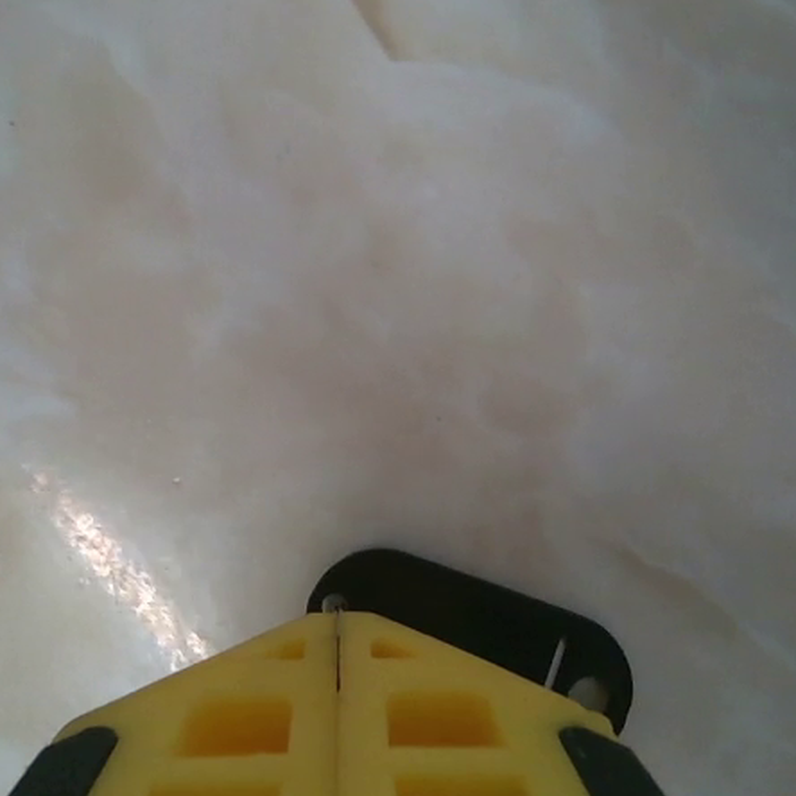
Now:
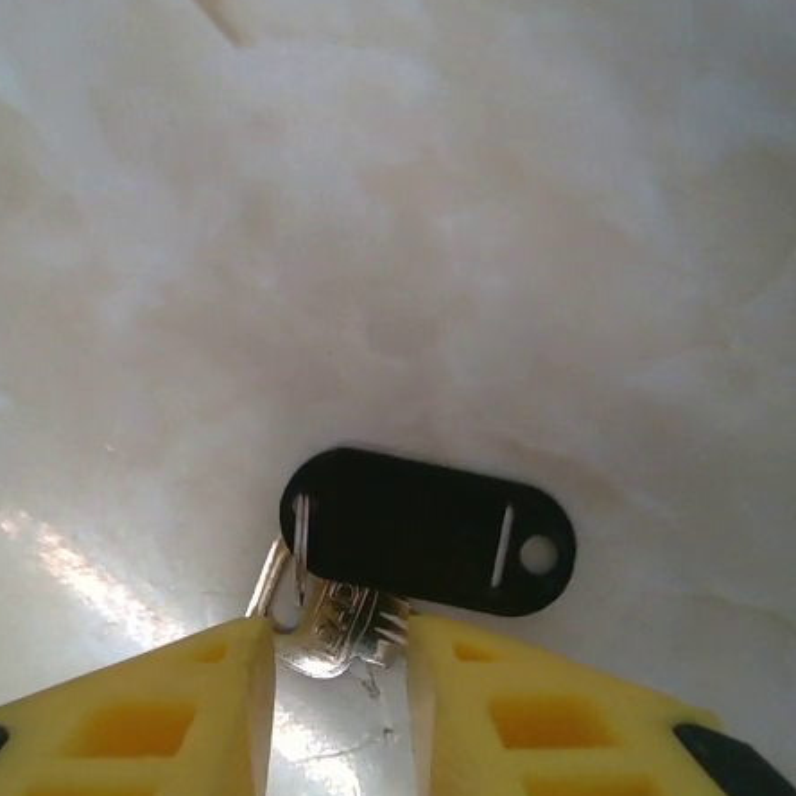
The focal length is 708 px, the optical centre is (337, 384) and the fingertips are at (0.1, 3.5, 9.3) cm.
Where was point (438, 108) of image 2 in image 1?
[606, 165]
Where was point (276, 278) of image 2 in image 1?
[392, 325]
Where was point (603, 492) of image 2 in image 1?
[721, 626]
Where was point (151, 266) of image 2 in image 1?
[255, 287]
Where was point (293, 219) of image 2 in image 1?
[422, 263]
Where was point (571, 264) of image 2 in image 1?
[725, 363]
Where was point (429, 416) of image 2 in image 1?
[538, 509]
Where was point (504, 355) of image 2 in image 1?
[633, 455]
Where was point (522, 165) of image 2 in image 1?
[690, 244]
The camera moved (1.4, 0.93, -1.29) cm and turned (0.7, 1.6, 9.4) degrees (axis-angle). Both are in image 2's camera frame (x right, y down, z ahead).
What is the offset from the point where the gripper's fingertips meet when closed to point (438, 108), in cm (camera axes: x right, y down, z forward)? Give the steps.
Same point in image 1: (606, 165)
Lens distortion: small
With the camera's turn undone = (606, 165) rotated by (-0.7, -1.6, -9.4) degrees = (545, 138)
Disparity in x = 545 - 438 = 107 px
Pixels from centre = 545 - 337 = 208 px
Depth = (focal length × move right - pixels from centre × move ahead) / disparity = (708 × 1.4 - 208 × (-1.29)) / 107 = (991.2 - (-268.32)) / 107 = 1259.52 / 107 = 11.8 cm
Right of the camera = (x - centre x) × depth / focal length = (438 - 337) × 11.8 / 708 = 1.7 cm
Down from the camera = (y - centre y) × depth / focal length = (108 - 384) × 11.8 / 708 = -4.6 cm
From the fingertips = (right, down, depth) - fingertips = (1.7, -4.6, 11.8) - (0.1, 3.5, 9.3) = (1.6, -8.1, 2.5) cm
Would the fingertips close on that exact spot? no
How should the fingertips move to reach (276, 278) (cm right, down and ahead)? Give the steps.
Same point in image 1: (392, 325)
Lens distortion: small
With the camera's turn undone = (392, 325) rotated by (-0.7, -1.6, -9.4) degrees = (363, 327)
Disparity in x = 363 - 276 = 87 px
Pixels from centre = 363 - 337 = 26 px
Depth = (focal length × move right - pixels from centre × move ahead) / disparity = (708 × 1.4 - 26 × (-1.29)) / 87 = (991.2 - (-33.54)) / 87 = 1024.74 / 87 = 11.8 cm
Right of the camera = (x - centre x) × depth / focal length = (276 - 337) × 11.8 / 708 = -1.0 cm
Down from the camera = (y - centre y) × depth / focal length = (278 - 384) × 11.8 / 708 = -1.8 cm
From the fingertips = (right, down, depth) - fingertips = (-1.0, -1.8, 11.8) - (0.1, 3.5, 9.3) = (-1.1, -5.3, 2.5) cm
Would the fingertips close on that exact spot? no
